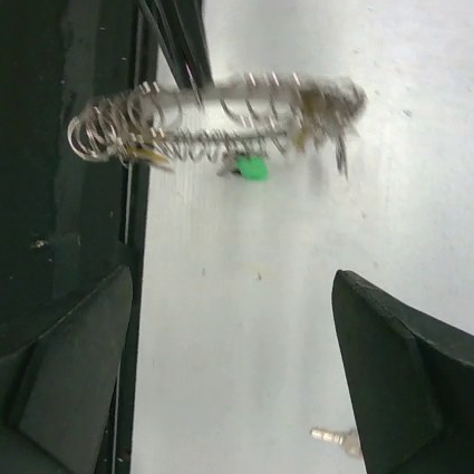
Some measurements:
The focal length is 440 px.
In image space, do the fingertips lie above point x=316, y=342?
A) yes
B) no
A
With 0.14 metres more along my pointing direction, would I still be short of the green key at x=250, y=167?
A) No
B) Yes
B
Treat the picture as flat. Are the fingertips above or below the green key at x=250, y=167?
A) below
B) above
A
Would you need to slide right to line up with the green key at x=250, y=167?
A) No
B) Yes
B
